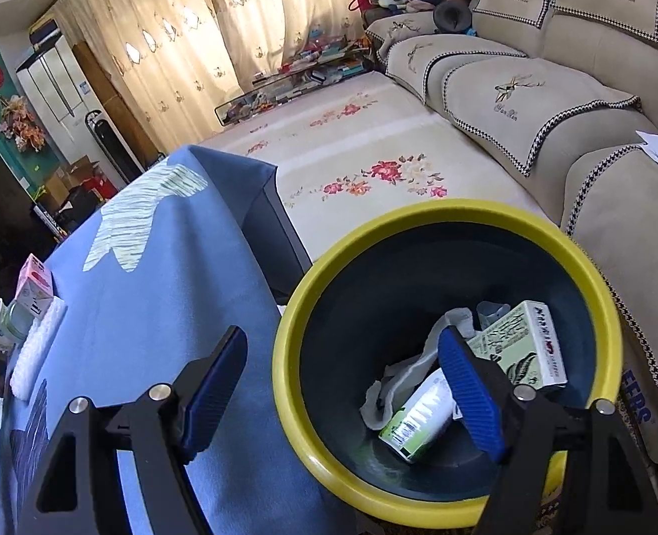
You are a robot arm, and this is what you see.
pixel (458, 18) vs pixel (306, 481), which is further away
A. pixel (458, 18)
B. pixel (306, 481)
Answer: A
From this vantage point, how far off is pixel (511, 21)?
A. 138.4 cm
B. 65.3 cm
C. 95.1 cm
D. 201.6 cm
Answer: C
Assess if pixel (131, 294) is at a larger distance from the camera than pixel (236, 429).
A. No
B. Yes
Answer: B
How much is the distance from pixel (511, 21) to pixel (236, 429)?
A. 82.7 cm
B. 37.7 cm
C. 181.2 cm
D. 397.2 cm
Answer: C
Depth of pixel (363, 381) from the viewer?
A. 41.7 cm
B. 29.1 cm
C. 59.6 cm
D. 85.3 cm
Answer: B
